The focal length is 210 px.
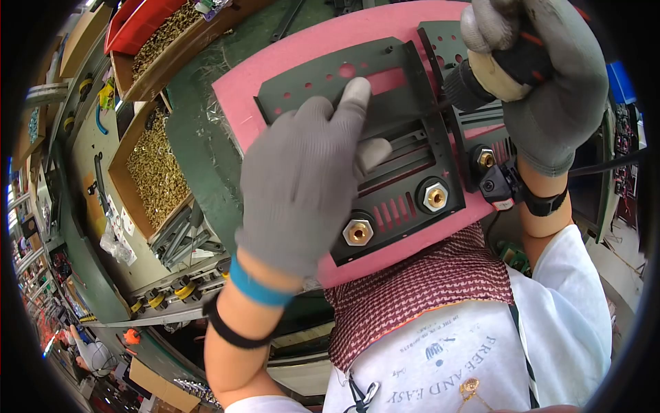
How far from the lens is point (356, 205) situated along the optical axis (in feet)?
0.662

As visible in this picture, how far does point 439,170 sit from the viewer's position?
19.5 centimetres

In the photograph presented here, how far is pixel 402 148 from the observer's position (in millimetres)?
199

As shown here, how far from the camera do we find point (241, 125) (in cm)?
18.6

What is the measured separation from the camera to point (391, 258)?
0.244m

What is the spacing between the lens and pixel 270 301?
0.133 m

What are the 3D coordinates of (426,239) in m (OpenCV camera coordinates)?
(0.119, 0.043, 0.241)

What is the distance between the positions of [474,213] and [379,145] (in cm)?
17.9

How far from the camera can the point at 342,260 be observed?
0.679ft

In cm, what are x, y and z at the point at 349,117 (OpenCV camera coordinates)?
(1.2, -5.5, 12.4)

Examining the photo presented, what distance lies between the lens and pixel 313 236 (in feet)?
0.417

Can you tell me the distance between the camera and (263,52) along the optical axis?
0.523 ft

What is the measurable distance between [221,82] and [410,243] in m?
0.280

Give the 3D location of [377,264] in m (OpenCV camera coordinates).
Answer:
(0.057, 0.072, 0.244)
